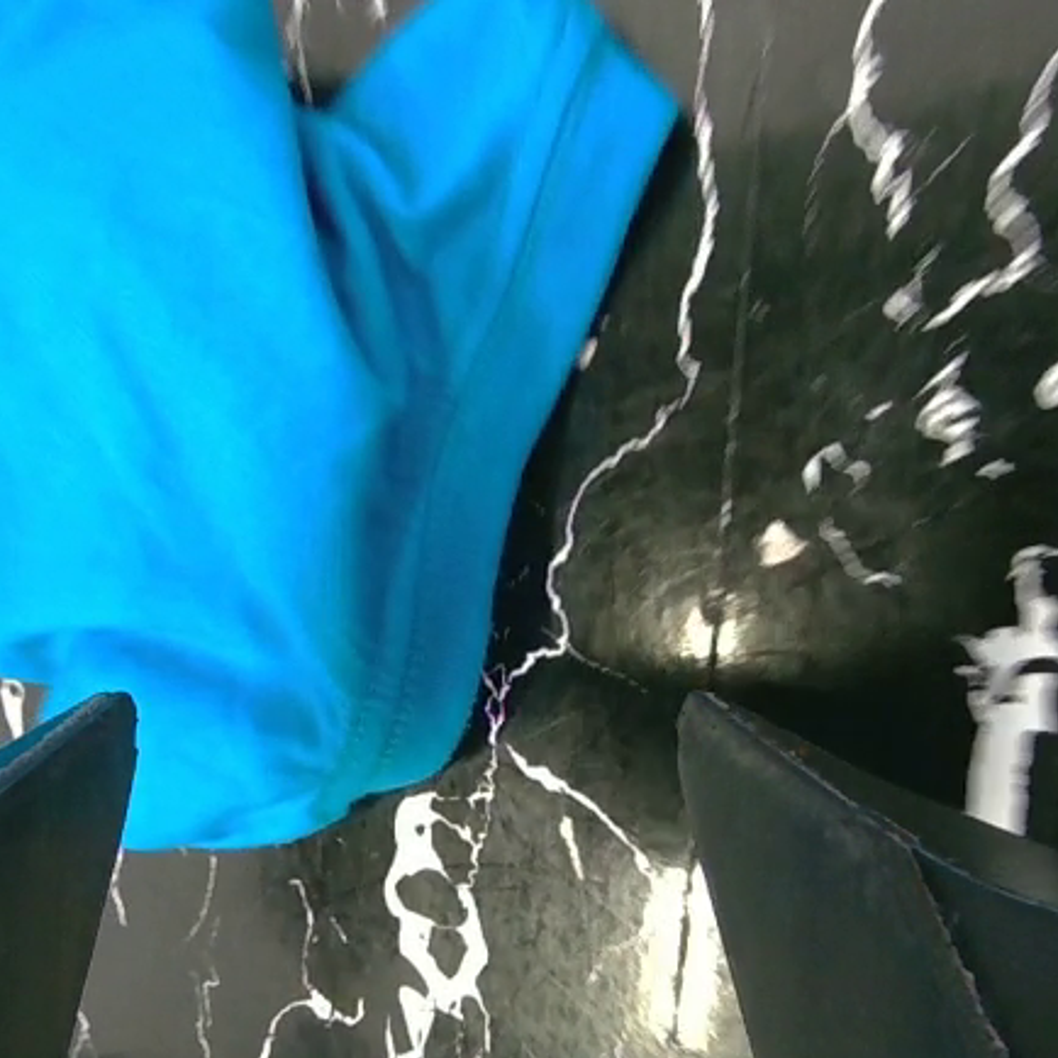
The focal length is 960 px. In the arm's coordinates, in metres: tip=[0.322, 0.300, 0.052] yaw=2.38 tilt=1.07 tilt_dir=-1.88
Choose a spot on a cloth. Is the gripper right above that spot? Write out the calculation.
Cloth: pixel (18, 293)
Spot straight below the gripper: (527, 706)
Gap right in the image ≈ -0.063 m
Gap up in the image ≈ 0.074 m
Image right, in the arm's axes = (cos(yaw), sin(yaw)) = (cos(2.38), sin(2.38)) = (-0.724, 0.690)
Image up, in the arm's axes = (-sin(yaw), cos(yaw)) = (-0.690, -0.724)
Move = gap right · image right + gap up · image up = -0.063 · (-0.724, 0.690) + 0.074 · (-0.690, -0.724) = (-0.005, -0.097) m
Target = tip + move = (0.322, 0.300) + (-0.005, -0.097) = (0.317, 0.203) m
Length of the move = √((-0.005)² + (-0.097)²) = 0.097 m
Lined up (within 0.02 m)? 0.097 ≥ 0.02, so no
